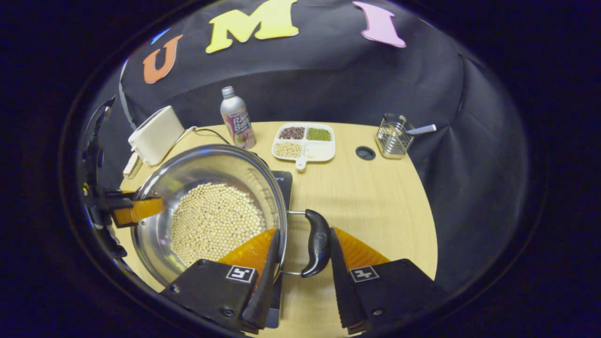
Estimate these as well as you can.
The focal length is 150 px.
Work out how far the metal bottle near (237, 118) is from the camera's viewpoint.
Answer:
Approximately 30.6 centimetres.
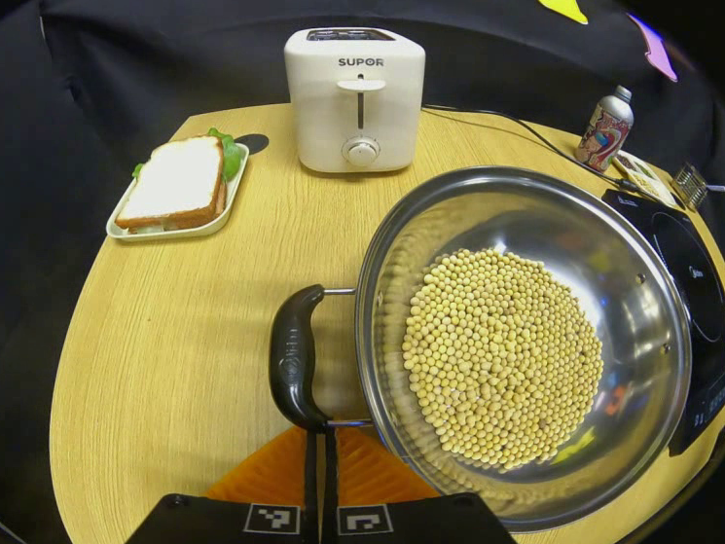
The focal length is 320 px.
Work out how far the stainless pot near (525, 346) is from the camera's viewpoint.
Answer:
Approximately 20.8 centimetres.
